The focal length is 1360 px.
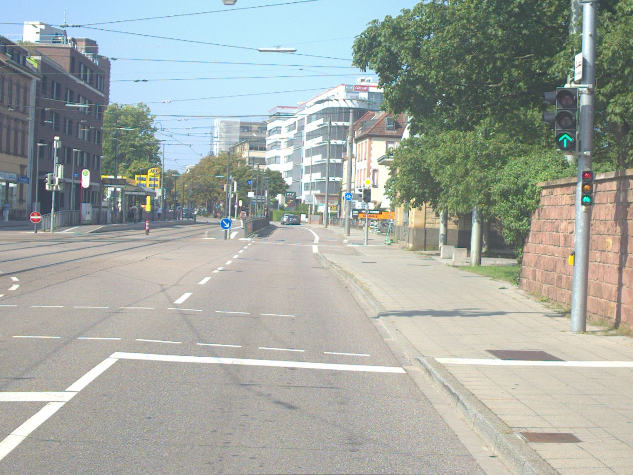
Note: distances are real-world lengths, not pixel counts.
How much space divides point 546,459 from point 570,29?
21.9 meters

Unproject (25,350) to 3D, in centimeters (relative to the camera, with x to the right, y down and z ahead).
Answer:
(-298, 114, 1385)

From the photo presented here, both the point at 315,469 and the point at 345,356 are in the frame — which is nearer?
the point at 315,469

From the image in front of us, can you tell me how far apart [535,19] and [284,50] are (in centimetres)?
3470

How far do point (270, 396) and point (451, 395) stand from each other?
1.64 meters

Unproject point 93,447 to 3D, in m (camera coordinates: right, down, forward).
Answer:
(-1.40, 1.31, 8.50)

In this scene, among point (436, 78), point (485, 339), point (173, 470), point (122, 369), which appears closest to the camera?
point (173, 470)

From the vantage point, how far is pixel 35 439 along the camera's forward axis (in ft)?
28.1

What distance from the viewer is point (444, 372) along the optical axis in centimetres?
1256

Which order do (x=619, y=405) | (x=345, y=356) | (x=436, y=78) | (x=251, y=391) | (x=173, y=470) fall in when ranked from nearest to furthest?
(x=173, y=470) < (x=619, y=405) < (x=251, y=391) < (x=345, y=356) < (x=436, y=78)

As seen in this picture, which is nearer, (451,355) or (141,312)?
(451,355)

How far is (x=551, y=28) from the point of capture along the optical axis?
94.5 ft

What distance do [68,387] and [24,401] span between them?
3.11 feet

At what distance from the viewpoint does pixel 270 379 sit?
40.4 ft

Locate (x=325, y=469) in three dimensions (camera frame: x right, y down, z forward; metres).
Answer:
(0.06, 1.39, 8.16)

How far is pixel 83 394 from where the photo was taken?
1068 centimetres

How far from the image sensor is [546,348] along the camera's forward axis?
50.7ft

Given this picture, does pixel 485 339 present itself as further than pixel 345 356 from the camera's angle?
Yes

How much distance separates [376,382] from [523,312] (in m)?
8.86

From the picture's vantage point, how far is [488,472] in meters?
8.27

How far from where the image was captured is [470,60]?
28832mm

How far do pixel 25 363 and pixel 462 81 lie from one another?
57.1ft

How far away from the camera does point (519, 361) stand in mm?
13910
